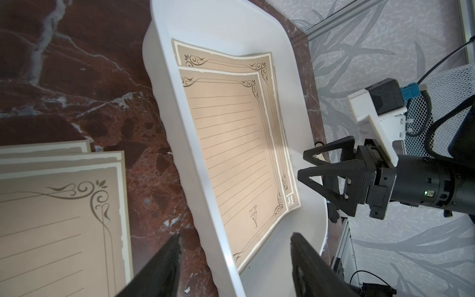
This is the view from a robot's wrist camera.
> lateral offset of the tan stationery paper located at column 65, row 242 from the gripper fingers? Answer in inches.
left: 4.7 inches
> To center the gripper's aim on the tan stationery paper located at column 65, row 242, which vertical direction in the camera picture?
down
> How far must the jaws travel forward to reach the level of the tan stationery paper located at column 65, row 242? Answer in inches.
roughly 0.5 inches
